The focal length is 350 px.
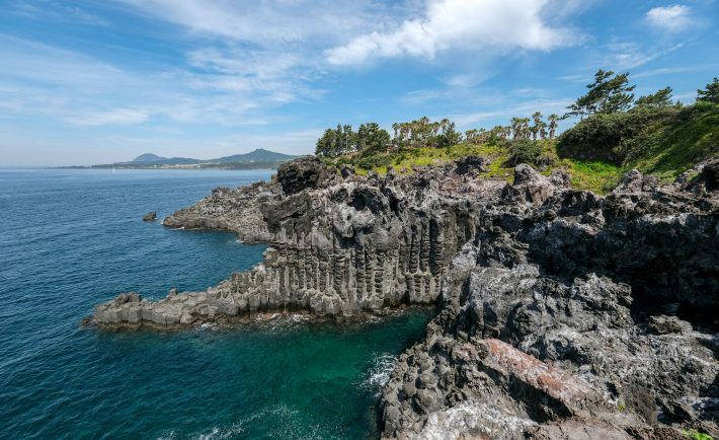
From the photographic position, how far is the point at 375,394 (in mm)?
28969

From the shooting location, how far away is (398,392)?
25.1m

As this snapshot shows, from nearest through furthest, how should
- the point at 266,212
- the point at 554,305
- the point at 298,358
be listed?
the point at 554,305 < the point at 298,358 < the point at 266,212

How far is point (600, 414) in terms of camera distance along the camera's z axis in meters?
16.8

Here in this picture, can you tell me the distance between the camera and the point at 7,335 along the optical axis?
127 ft

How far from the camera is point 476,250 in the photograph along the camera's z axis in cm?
3575

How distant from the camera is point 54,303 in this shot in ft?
152

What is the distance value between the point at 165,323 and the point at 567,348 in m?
40.3

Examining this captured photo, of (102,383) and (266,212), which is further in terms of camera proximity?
(266,212)

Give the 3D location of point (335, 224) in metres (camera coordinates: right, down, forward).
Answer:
(-2.99, 0.57, 43.38)

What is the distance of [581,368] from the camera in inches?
763

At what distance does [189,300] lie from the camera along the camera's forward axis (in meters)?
42.6

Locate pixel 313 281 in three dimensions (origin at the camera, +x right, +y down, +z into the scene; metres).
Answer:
(-5.90, 7.84, 44.25)

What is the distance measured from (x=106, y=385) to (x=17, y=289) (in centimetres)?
3393

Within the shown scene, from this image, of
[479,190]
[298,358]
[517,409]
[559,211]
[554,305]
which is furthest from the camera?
[479,190]

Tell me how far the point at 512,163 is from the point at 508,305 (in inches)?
2335

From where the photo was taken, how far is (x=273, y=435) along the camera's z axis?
25.1 metres

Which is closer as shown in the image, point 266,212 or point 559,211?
point 559,211

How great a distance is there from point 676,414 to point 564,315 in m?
7.55

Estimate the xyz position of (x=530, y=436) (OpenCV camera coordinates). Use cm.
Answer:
(827, 1048, 1675)

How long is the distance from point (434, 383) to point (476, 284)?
9.37m

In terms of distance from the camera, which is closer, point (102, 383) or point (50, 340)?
point (102, 383)

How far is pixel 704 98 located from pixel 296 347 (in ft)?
280
